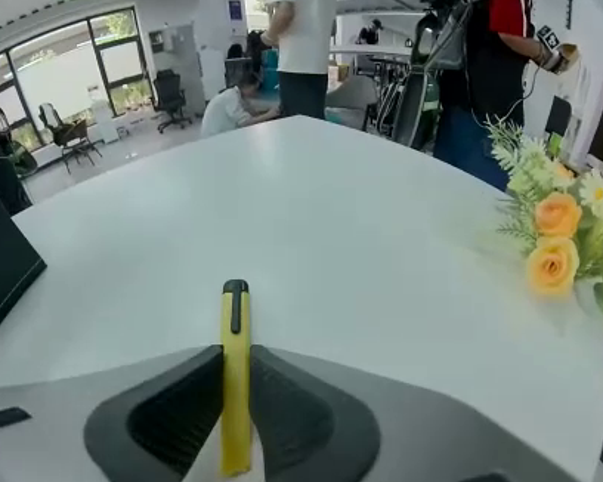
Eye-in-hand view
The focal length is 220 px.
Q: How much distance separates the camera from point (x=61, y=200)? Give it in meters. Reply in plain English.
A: Approximately 0.208 m.
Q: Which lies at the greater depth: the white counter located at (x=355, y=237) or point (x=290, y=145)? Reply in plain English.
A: Point (x=290, y=145) is more distant.
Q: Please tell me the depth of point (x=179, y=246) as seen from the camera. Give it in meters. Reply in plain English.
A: 0.166 m.
